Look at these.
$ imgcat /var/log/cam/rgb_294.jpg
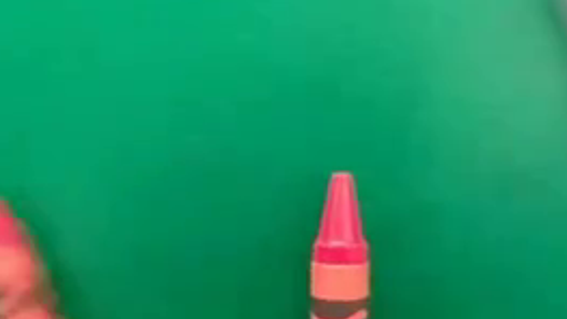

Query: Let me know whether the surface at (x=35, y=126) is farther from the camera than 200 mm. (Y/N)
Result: N
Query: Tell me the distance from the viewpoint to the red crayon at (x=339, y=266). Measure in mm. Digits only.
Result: 97
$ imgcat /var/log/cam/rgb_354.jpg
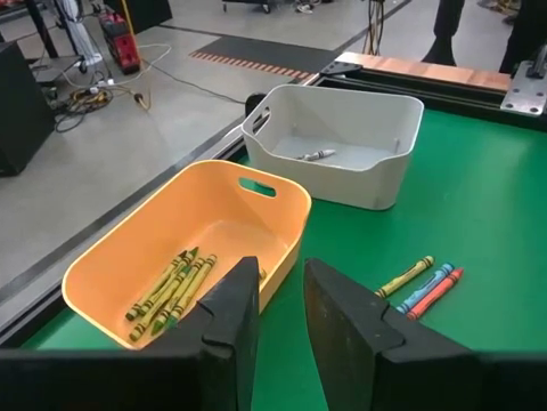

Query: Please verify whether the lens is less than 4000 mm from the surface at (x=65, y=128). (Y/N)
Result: Y
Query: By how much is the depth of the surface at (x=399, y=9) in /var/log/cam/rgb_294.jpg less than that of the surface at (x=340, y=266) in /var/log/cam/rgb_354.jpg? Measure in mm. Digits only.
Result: 271
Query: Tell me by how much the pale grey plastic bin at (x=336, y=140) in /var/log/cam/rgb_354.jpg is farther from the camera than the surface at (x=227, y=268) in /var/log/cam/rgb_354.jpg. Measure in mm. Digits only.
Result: 157
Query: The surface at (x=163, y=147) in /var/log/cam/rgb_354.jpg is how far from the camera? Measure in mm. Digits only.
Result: 2137
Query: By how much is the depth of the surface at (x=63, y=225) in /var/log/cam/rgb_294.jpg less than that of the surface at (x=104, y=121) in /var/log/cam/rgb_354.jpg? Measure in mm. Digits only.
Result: 2341
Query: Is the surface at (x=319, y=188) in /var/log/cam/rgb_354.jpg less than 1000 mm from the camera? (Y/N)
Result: Y
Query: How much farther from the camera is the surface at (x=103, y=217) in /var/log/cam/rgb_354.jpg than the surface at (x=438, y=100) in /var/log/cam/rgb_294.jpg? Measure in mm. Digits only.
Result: 1610
